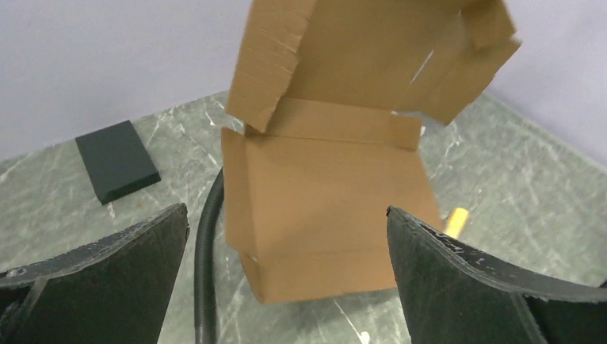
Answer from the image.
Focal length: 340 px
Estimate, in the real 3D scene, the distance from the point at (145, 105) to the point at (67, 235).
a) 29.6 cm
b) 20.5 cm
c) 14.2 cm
a
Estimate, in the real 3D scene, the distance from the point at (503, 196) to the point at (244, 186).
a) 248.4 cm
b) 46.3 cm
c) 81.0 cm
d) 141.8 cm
b
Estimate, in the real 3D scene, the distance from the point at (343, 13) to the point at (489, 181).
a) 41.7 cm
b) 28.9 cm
a
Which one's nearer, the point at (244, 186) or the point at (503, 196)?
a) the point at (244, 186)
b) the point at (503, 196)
a
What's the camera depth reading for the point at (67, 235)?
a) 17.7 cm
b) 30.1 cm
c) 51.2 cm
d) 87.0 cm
c
